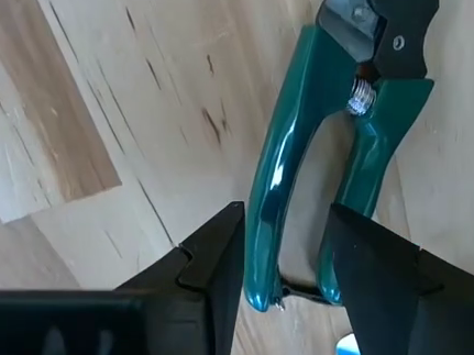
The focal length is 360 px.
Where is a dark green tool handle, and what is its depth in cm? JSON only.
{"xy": [315, 93], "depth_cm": 10.8}
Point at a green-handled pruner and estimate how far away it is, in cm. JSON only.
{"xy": [366, 33], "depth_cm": 10.9}
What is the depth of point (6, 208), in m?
0.12
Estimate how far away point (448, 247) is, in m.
0.16
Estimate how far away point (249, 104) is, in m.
0.12
